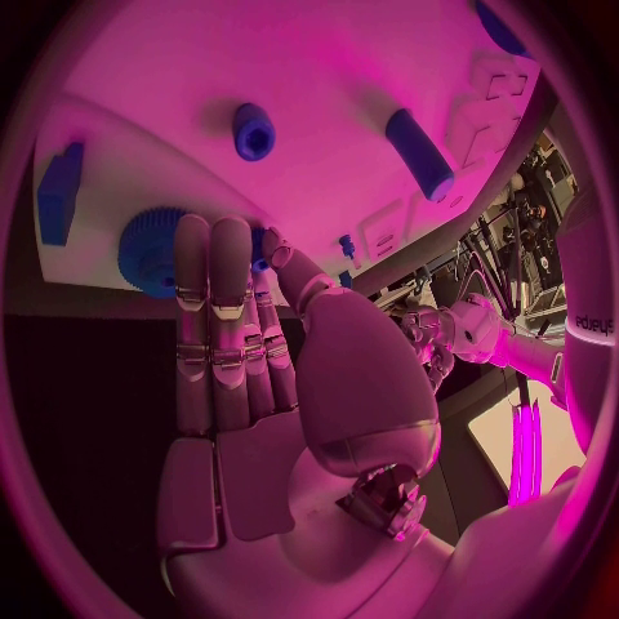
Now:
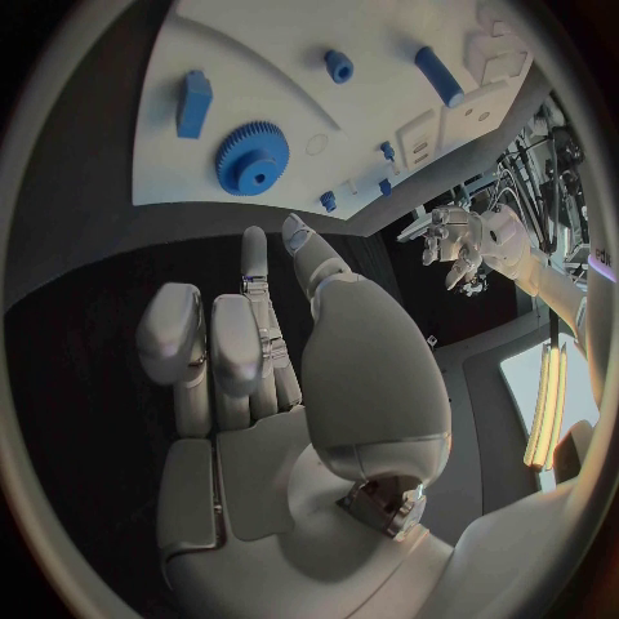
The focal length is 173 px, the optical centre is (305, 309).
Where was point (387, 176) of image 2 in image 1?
[347, 268]
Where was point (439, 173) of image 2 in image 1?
[402, 261]
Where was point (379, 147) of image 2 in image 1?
[338, 241]
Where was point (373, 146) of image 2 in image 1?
[330, 240]
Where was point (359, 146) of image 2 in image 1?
[312, 240]
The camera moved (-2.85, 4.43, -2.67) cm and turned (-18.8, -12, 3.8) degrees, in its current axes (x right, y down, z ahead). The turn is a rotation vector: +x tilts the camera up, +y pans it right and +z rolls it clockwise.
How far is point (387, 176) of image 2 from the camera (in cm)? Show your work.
Match in image 1: (347, 268)
Lens distortion: too large to triangulate
Estimated depth ~ 24.4 cm
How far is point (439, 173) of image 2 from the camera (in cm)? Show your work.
Match in image 1: (402, 261)
Lens distortion: too large to triangulate
Estimated depth ~ 29.9 cm
